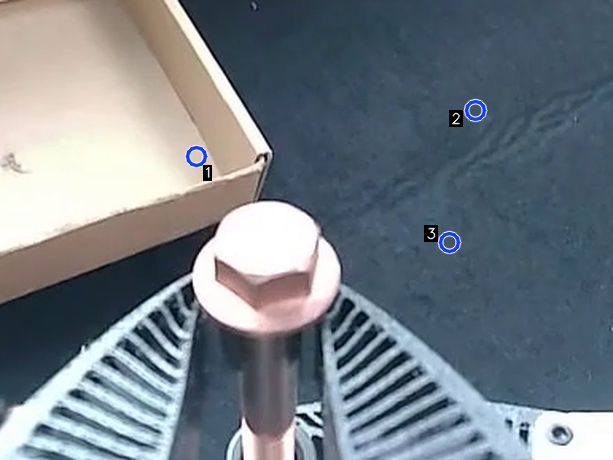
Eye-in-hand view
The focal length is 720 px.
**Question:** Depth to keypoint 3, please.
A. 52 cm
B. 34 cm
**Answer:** B

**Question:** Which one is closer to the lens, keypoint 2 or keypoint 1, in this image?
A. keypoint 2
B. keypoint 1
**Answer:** B

